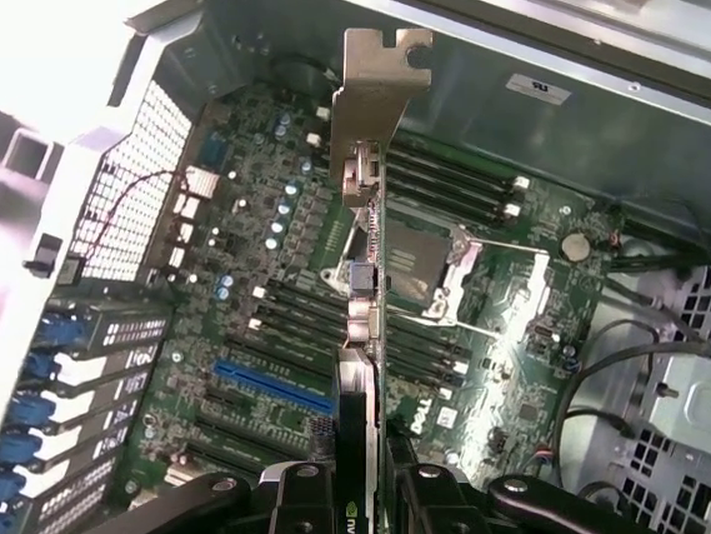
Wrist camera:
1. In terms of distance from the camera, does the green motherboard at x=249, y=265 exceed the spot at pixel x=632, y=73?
Yep.
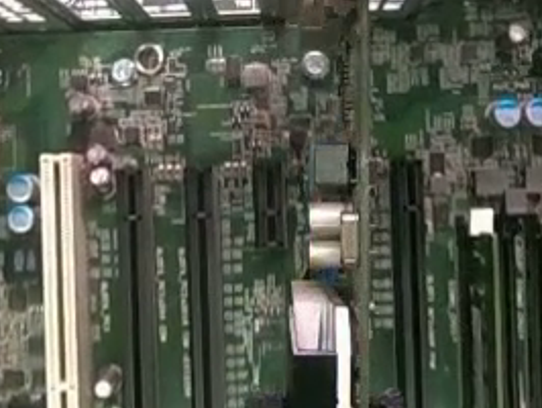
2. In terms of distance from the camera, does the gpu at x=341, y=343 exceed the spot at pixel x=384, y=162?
Nope.
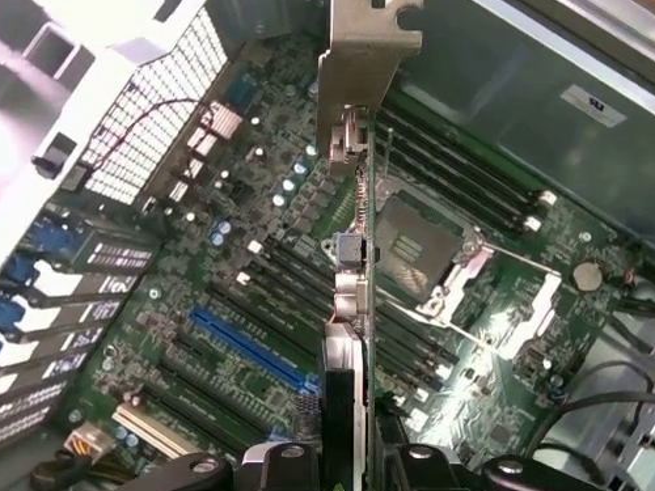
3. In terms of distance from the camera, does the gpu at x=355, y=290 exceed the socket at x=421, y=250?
Nope.
